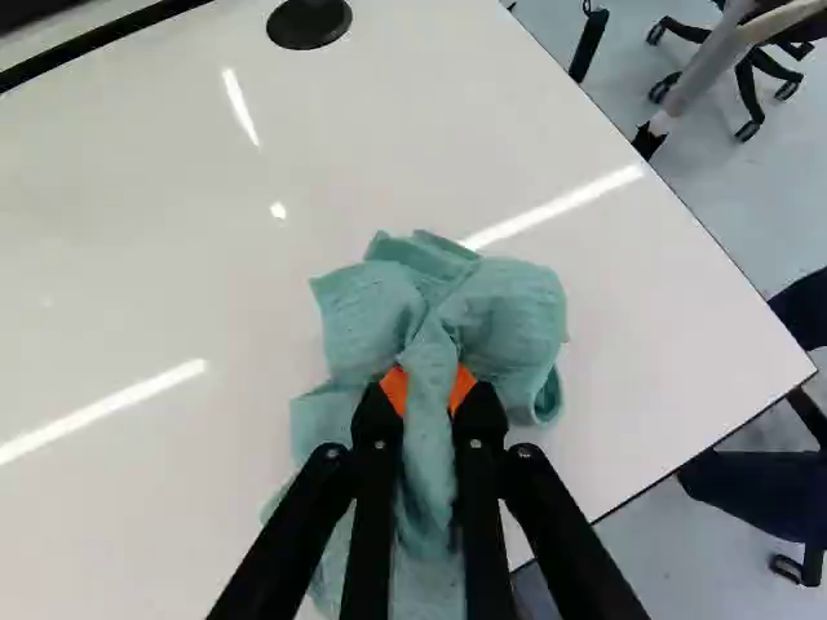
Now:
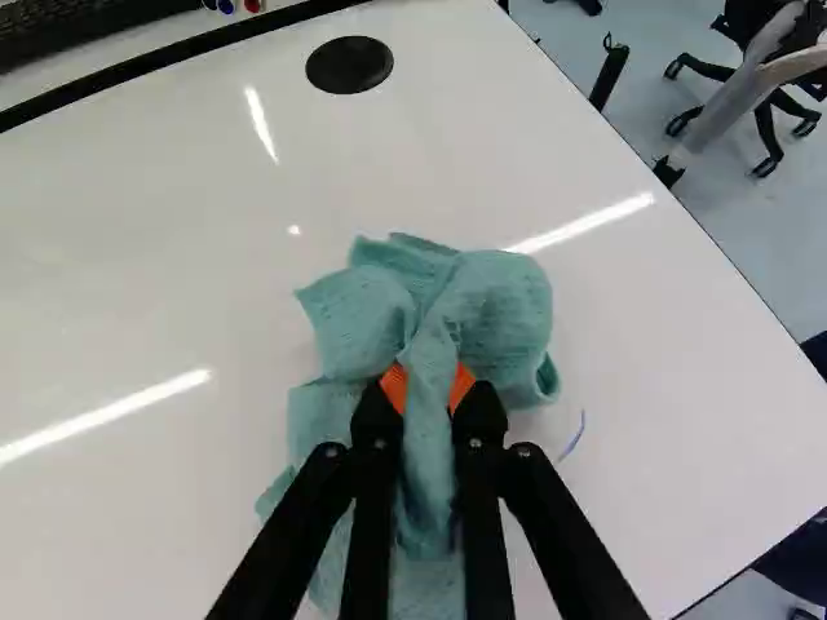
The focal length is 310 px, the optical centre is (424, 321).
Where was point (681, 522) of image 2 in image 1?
[620, 420]
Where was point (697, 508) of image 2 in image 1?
[635, 407]
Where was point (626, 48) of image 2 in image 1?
[605, 12]
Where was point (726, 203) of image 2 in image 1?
[708, 168]
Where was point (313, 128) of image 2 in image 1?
[276, 83]
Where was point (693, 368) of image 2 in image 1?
[634, 288]
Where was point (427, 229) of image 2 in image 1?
[387, 173]
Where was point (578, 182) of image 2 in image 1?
[532, 125]
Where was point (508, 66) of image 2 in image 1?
[466, 17]
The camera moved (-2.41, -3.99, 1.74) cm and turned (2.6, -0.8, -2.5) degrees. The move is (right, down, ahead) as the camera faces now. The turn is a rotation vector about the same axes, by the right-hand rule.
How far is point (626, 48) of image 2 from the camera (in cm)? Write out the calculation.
Same point in image 1: (605, 12)
Lens distortion: too large to triangulate
Depth by eye ≈ 112.1 cm
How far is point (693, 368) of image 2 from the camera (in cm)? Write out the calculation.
Same point in image 1: (634, 288)
Lens distortion: small
With the camera's turn undone = (634, 288) rotated by (-2.6, 0.8, 2.5) degrees = (641, 311)
Shift in y = 311 - 368 = -57 px
Pixels from centre = 311 - 321 = -10 px
Depth = (focal length · move down - pixels from centre · move ahead) / shift = (310 · (-3.99) - (-10) · 1.74) / (-57) = (-1236.9 - (-17.4)) / (-57) = -1219.5 / (-57) = 21.4 cm
